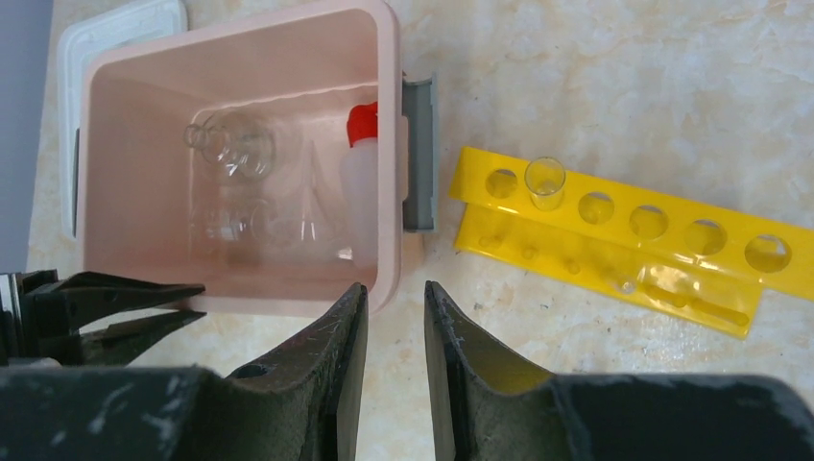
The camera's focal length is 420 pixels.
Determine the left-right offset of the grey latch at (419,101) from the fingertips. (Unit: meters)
Best guess: 0.013 m right.

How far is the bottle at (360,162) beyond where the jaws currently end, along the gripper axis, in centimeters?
Roughly 20.5 cm.

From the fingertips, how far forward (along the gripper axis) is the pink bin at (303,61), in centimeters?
24.8 cm.

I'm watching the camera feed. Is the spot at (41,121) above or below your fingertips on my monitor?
In the image, the spot at (41,121) is above the fingertips.

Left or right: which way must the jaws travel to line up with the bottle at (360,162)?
Left for the bottle at (360,162).

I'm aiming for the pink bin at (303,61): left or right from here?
It's left for the pink bin at (303,61).

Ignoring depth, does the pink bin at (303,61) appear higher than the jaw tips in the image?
Yes.

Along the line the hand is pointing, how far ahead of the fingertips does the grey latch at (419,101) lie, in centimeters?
16.0 cm from the fingertips.

